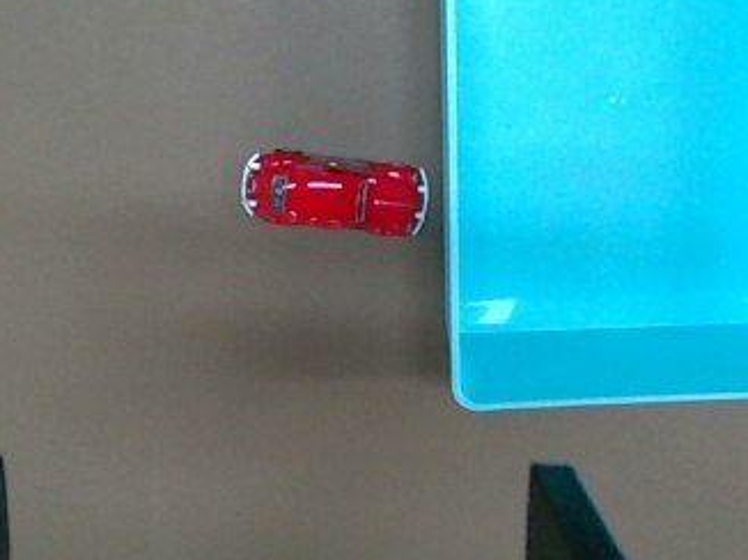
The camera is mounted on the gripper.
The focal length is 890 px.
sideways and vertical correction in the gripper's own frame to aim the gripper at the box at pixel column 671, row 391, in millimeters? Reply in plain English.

Shift 204 millimetres right and 108 millimetres down.

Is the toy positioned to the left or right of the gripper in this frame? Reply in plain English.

Pretty sure it's right.

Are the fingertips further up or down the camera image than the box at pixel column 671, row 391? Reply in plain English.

In the camera image, the fingertips appear further down.

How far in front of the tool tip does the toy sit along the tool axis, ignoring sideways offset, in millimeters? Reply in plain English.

370 millimetres.

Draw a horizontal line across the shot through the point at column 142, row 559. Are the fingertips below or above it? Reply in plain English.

The fingertips appear above the point at column 142, row 559 in the shot.

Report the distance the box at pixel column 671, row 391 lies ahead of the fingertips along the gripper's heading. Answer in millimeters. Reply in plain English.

322 millimetres along the approach axis.

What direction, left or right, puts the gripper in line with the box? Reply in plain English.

Hmm, right.

